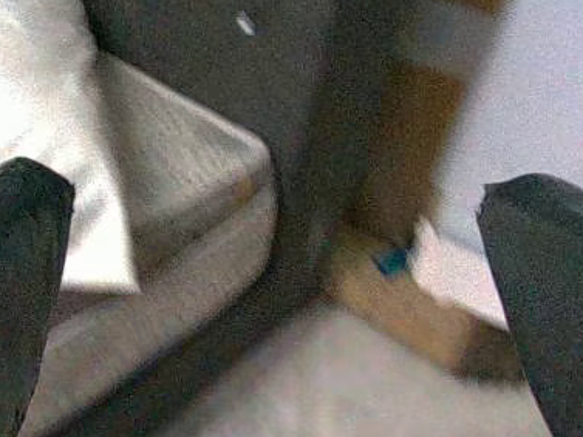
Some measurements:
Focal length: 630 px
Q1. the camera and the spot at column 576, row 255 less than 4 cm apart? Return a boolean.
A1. false

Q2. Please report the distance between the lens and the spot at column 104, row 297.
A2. I'd estimate 67.5 cm.

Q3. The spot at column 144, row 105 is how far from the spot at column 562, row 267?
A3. roughly 86.6 cm

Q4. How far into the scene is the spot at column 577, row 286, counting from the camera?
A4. Around 8.1 cm.

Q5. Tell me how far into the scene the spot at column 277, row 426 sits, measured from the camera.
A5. 99.2 cm, roughly.

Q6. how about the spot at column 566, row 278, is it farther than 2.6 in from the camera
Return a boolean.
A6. true

